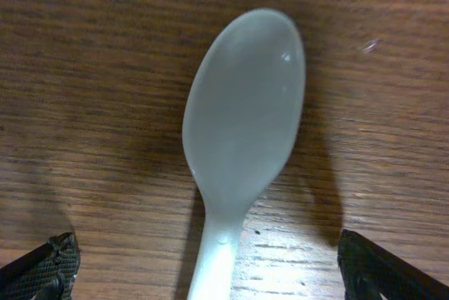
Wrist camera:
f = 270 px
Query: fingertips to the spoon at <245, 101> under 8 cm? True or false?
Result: True
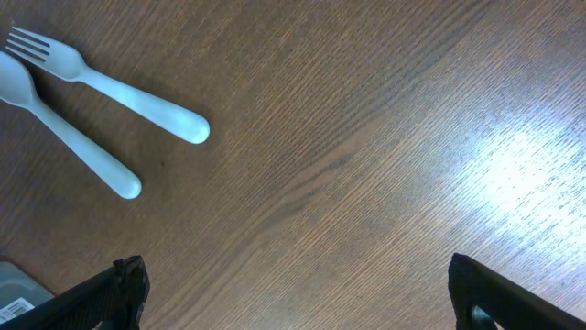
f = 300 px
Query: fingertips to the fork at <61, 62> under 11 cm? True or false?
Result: False
